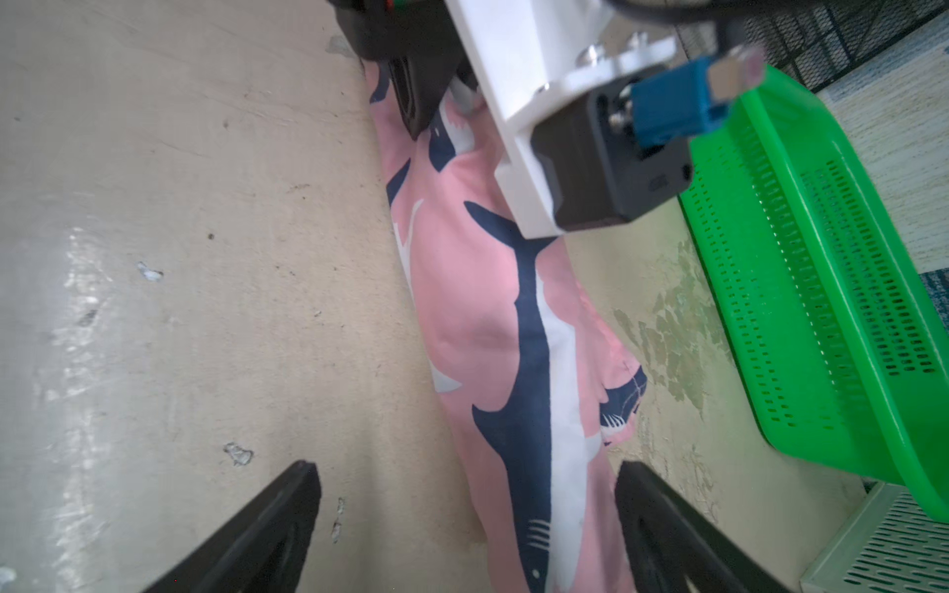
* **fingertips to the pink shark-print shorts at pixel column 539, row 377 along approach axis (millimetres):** 45
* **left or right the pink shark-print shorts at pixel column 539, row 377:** right
